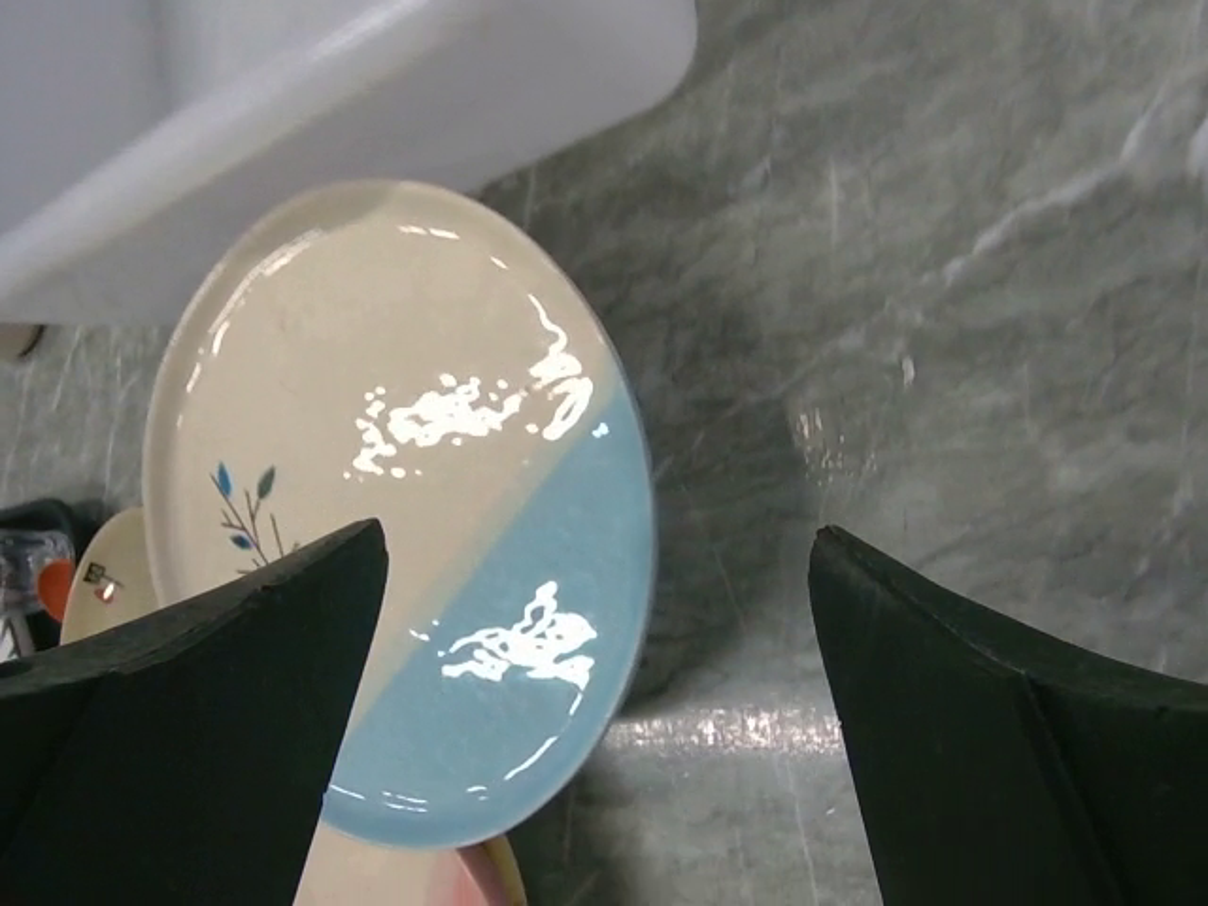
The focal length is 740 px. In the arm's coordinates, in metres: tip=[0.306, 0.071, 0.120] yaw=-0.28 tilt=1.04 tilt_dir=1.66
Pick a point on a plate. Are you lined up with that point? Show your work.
Plate: pixel (387, 359)
Spot straight below the gripper: (779, 522)
Offset right in the image ≈ -0.098 m
Offset up in the image ≈ 0.051 m
Image right, in the arm's axes = (cos(yaw), sin(yaw)) = (cos(-0.28), sin(-0.28)) = (0.961, -0.276)
Image up, in the arm's axes = (-sin(yaw), cos(yaw)) = (0.276, 0.961)
Move = offset right × image right + offset up × image up = -0.098 × (0.961, -0.276) + 0.051 × (0.276, 0.961) = (-0.080, 0.076) m
Goal = tip + move = (0.306, 0.071) + (-0.080, 0.076) = (0.226, 0.147) m
Distance to move = √((-0.080)² + 0.076²) = 0.110 m
Lined up (within 0.02 m)? 0.110 ≥ 0.02, so no
